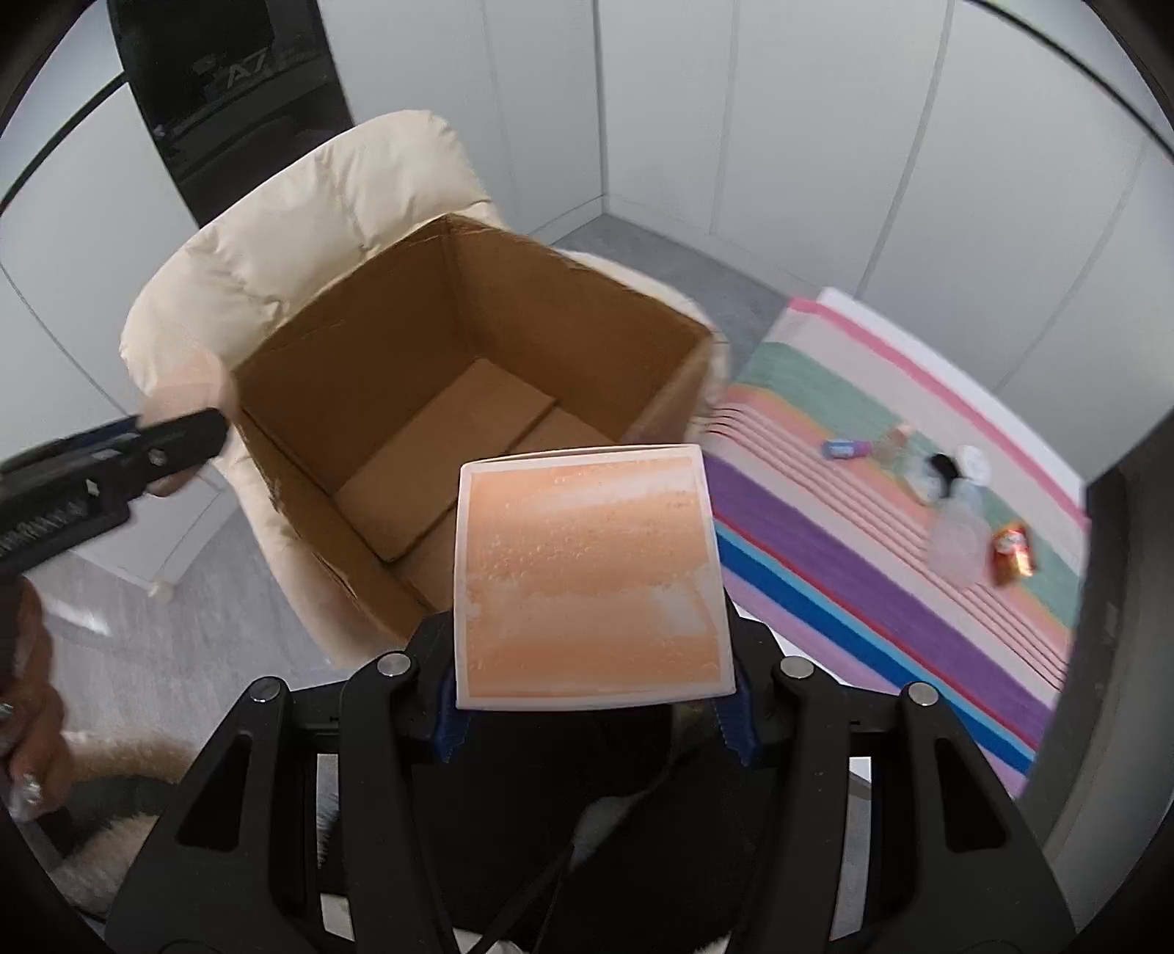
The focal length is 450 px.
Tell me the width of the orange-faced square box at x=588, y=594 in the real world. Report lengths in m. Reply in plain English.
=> roughly 0.050 meters
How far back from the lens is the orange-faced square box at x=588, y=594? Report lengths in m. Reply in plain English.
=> 0.079 meters from the camera.
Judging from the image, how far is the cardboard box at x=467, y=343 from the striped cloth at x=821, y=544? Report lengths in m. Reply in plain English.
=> Straight line: 0.456 meters.
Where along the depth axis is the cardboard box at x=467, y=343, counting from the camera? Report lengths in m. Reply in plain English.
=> Roughly 0.527 meters from the viewpoint.
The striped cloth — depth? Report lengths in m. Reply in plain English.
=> Roughly 0.388 meters from the viewpoint.
